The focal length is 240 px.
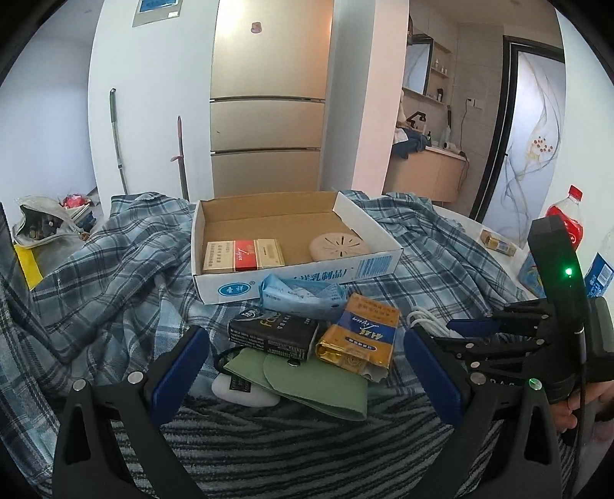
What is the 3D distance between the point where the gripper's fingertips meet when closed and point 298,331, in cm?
4.7

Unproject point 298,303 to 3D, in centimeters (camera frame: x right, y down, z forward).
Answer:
(-0.7, 3.8, 19.6)

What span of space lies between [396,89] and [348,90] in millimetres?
297

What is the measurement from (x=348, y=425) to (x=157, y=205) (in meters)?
0.434

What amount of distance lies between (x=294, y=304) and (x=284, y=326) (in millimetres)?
26

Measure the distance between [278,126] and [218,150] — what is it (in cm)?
29.1

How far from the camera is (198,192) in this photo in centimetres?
148.2

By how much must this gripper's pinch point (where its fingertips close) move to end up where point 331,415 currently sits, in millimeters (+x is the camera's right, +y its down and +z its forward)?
(16, 61, -9)

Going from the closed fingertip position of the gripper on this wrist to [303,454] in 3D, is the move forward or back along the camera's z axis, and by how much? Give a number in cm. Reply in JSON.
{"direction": "back", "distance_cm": 2.6}

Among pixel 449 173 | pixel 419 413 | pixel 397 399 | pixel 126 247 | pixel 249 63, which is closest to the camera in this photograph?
pixel 419 413

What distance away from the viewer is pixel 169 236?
0.296 meters

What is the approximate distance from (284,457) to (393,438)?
7.0cm

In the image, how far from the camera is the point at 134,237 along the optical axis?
274 millimetres

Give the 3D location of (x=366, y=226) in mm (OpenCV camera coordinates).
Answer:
(90, -49, 346)

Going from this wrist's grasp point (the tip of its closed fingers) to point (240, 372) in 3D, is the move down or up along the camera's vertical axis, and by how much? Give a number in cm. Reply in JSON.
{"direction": "down", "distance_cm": 4.1}

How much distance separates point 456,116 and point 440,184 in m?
0.814

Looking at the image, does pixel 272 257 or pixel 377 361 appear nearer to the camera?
pixel 377 361

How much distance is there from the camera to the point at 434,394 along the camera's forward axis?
0.232 ft

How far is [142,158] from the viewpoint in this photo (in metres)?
1.186

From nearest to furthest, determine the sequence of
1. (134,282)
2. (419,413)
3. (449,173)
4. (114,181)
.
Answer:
(419,413)
(134,282)
(114,181)
(449,173)

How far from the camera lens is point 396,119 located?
115.0cm

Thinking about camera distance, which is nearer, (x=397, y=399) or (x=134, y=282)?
(x=397, y=399)

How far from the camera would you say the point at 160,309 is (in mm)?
188

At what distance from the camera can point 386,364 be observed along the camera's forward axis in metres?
0.151

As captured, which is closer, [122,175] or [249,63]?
[249,63]

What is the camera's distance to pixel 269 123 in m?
0.926

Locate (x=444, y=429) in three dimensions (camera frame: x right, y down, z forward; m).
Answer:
(0.098, 0.122, 0.114)
